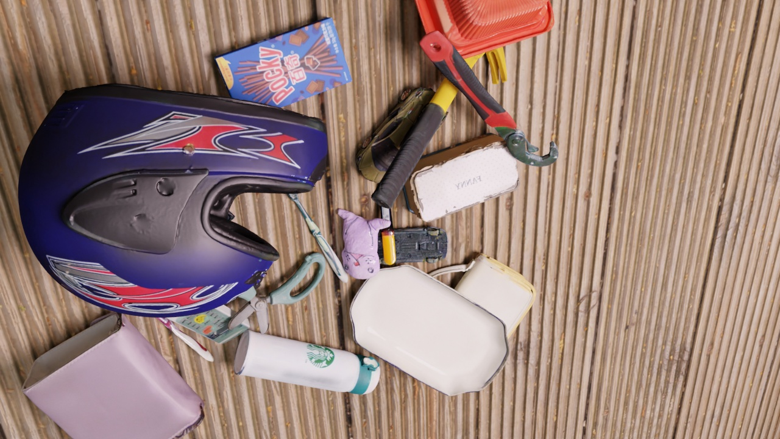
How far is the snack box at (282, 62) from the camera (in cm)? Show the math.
Edges: (228, 89), (341, 49)
Physical span across the view ≈ 15.5 cm
Span in pixels = sqrt((341 - 228)^2 + (89 - 49)^2) = 120 px
Focal length ≈ 560 px
Depth = focal length * physical span / span in pixels = 560 * 15.5 / 120 = 72.3 cm
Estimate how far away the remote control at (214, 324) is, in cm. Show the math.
Edges: (169, 318), (249, 328)
Physical span across the view ≈ 11.3 cm
Span in pixels = sqrt((249 - 169)^2 + (328 - 318)^2) = 81 px
Depth = focal length * physical span / span in pixels = 560 * 11.3 / 81 = 78.1 cm
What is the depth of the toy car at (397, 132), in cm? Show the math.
Edges: (422, 87), (364, 177)
Physical span across the view ≈ 15.4 cm
Span in pixels = sqrt((422 - 364)^2 + (177 - 87)^2) = 107 px
Depth = focal length * physical span / span in pixels = 560 * 15.4 / 107 = 80.6 cm
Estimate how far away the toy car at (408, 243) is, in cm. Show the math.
Edges: (378, 246), (447, 244)
Physical span across the view ≈ 10.7 cm
Span in pixels = sqrt((447 - 378)^2 + (246 - 244)^2) = 69 px
Depth = focal length * physical span / span in pixels = 560 * 10.7 / 69 = 86.8 cm
